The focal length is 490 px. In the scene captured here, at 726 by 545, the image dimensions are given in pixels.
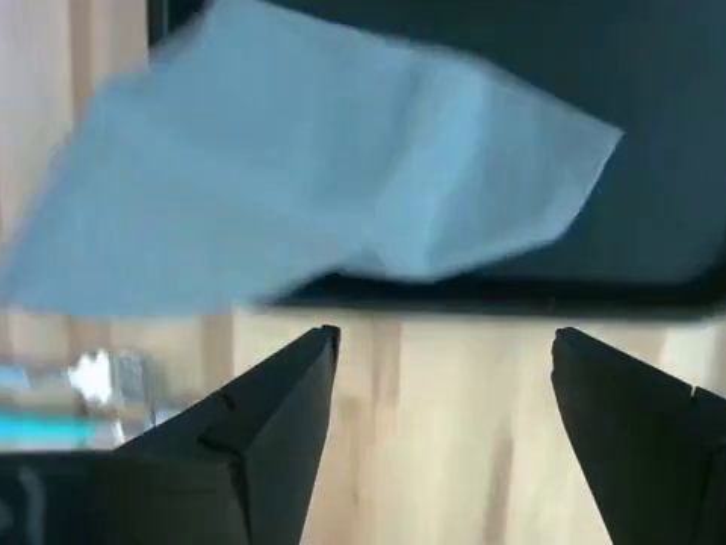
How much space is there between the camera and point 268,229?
0.916 ft

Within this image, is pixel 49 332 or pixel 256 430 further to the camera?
pixel 49 332

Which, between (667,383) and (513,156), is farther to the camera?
(513,156)

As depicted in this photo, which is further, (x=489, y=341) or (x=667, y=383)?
(x=489, y=341)

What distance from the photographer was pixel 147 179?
0.933 feet

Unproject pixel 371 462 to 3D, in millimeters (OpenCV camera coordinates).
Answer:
(6, 119, 309)

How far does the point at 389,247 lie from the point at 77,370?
20.2 cm

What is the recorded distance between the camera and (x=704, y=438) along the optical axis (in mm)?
59

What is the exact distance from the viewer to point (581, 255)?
27.5 centimetres

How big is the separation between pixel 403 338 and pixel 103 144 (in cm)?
20.0

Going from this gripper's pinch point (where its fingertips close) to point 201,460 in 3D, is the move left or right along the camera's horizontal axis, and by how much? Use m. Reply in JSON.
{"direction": "left", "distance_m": 0.038}

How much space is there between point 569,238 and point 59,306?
0.982 feet

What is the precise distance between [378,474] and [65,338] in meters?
0.205

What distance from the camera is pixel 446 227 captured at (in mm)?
272

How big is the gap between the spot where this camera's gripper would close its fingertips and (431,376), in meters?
0.195

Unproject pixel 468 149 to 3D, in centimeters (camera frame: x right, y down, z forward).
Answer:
(5.8, -6.7, 26.4)

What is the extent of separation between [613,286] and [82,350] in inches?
12.46

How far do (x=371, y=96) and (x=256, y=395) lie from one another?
0.745ft

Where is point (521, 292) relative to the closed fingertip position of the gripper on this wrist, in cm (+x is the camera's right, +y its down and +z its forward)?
(7.0, -0.6, 16.6)

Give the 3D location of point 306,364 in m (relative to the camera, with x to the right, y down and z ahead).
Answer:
(-0.009, 0.016, 0.085)

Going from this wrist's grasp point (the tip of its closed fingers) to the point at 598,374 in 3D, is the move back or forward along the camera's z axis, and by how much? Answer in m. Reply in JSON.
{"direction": "back", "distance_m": 0.025}

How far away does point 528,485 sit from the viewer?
30.6 centimetres

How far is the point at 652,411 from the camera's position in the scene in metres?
0.068

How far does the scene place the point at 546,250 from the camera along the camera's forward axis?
10.86 inches

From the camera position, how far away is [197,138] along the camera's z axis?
276 mm
